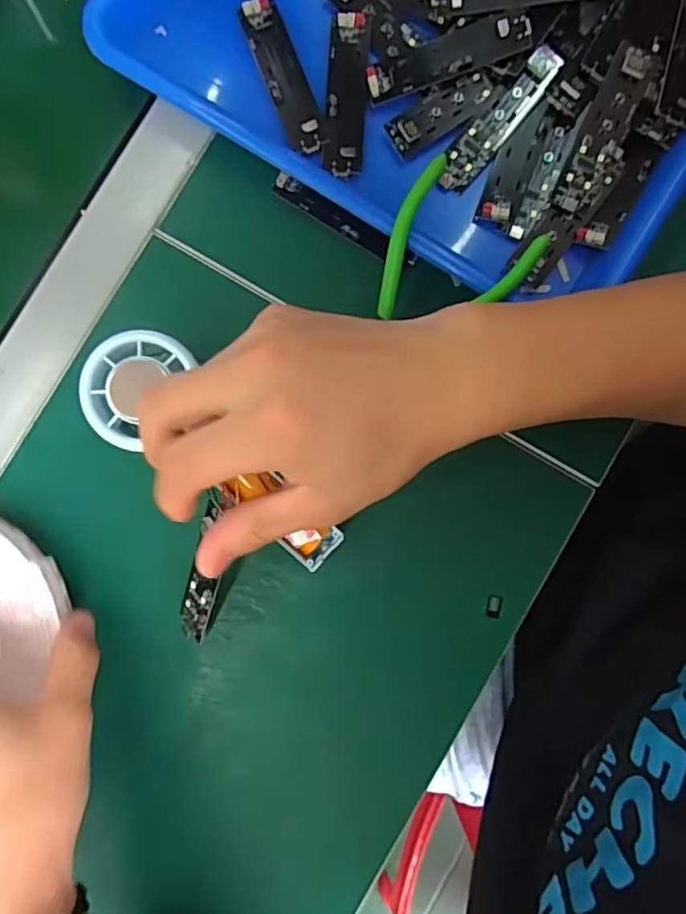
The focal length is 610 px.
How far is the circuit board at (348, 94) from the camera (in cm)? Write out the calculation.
Endpoints: (353, 11), (340, 178)
True size ~ 9.7 cm
Apparent size = sqrt((353 - 340)**2 + (178 - 11)**2) = 168 px
Distance from the camera = focal length * true size / apparent size = 610 * 9.7 / 168 = 35.2 cm
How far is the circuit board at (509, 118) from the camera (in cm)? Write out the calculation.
Endpoints: (558, 55), (440, 187)
True size ~ 10.1 cm
Apparent size = sqrt((558 - 440)**2 + (187 - 55)**2) = 177 px
Distance from the camera = focal length * true size / apparent size = 610 * 10.1 / 177 = 34.8 cm
